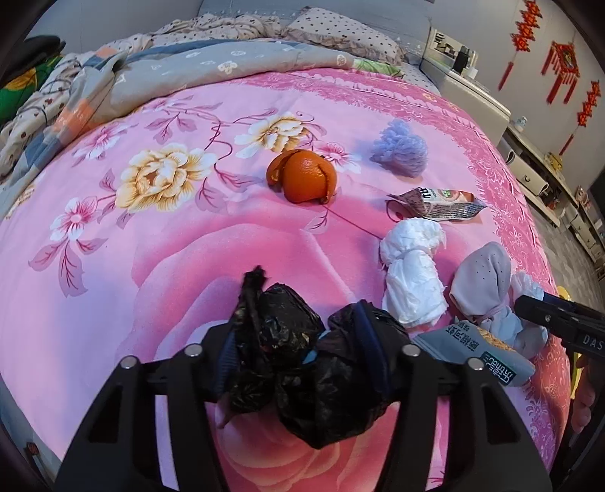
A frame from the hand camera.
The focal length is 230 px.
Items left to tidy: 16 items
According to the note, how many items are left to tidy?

There are 16 items left to tidy.

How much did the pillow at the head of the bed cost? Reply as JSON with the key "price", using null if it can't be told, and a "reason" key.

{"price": null, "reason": "The photo does not show what the pillow cost."}

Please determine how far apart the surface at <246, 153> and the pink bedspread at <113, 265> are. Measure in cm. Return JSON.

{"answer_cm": 17.3}

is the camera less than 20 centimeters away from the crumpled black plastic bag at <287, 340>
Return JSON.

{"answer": true}

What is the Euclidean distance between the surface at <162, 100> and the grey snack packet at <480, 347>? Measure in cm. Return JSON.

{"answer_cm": 50.9}

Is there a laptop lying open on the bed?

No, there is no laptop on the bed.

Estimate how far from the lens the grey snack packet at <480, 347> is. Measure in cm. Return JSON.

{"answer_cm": 8.9}

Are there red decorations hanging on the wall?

Yes, red decorations are hanging on the wall.

